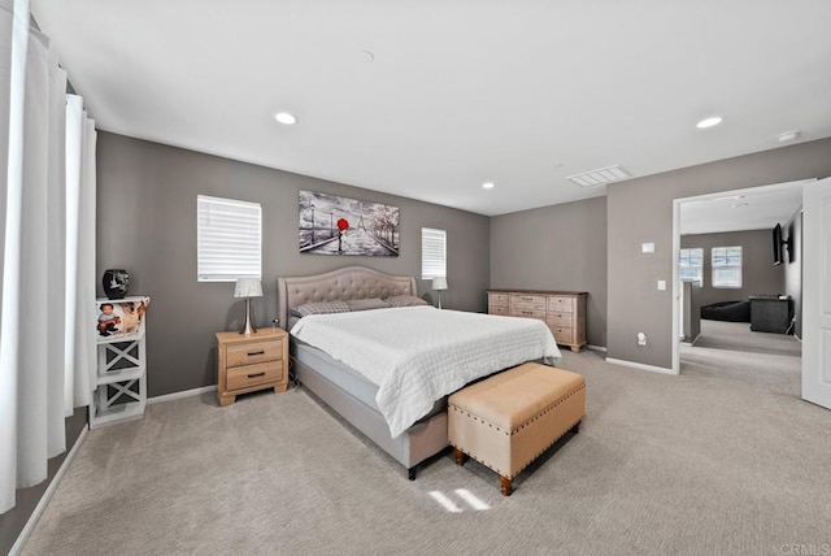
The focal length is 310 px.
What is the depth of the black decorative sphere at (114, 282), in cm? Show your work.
Edges: (115, 268), (115, 299)
Real span ~ 28.0 cm
Apparent span = 299 - 268 = 31 px
Distance from the camera = focal length * real span / apparent span = 310 * 28.0 / 31 = 280.0 cm
